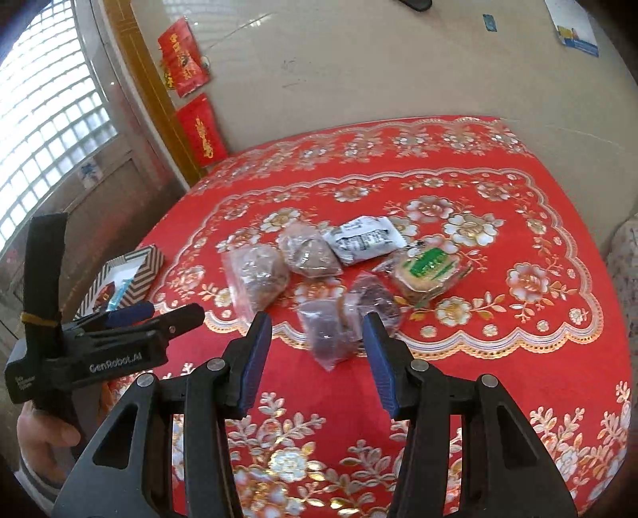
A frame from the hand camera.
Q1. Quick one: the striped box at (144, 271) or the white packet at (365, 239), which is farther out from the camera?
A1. the striped box

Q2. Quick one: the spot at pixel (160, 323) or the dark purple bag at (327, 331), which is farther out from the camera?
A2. the dark purple bag at (327, 331)

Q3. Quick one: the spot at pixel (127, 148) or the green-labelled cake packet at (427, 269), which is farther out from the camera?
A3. the spot at pixel (127, 148)

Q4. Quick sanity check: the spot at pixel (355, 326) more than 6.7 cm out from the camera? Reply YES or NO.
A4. YES

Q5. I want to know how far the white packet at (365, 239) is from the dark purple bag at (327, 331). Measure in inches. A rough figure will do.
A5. 4 in

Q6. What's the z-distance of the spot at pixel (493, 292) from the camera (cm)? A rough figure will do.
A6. 17 cm

